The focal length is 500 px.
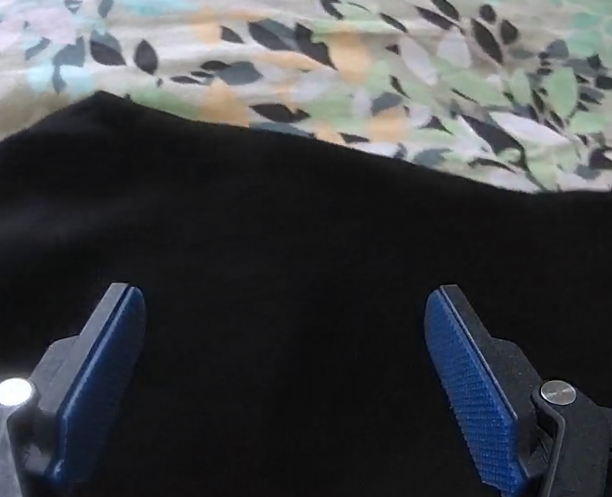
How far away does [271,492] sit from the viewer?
16.4 cm

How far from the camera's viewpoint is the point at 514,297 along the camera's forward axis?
0.695ft

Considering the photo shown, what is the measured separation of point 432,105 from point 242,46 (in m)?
0.121

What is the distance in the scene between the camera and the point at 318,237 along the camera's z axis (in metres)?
0.207

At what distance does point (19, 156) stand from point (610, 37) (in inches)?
17.98

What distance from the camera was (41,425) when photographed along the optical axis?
0.228 feet

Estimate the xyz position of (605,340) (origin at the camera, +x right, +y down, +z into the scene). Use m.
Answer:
(0.144, 0.050, 0.207)

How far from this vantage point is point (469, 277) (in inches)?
8.39

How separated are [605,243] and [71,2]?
0.367 metres

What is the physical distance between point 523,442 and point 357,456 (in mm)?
113

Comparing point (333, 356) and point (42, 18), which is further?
point (42, 18)

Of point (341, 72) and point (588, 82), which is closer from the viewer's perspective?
point (341, 72)

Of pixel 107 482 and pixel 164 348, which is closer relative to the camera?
pixel 107 482

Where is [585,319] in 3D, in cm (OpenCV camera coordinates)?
(13.3, 3.9, 21.1)

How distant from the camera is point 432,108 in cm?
27.9

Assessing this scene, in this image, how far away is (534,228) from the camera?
225 millimetres

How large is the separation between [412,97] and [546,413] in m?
0.239

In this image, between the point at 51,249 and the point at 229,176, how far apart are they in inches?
3.20

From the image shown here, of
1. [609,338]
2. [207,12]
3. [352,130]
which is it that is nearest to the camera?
[609,338]

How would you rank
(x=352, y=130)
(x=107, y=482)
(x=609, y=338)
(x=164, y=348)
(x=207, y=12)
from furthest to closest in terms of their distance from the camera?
1. (x=207, y=12)
2. (x=352, y=130)
3. (x=609, y=338)
4. (x=164, y=348)
5. (x=107, y=482)

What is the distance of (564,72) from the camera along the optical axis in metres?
0.317

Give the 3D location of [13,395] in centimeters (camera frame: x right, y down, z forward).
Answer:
(-4.8, 2.7, 7.1)

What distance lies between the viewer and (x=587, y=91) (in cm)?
31.0
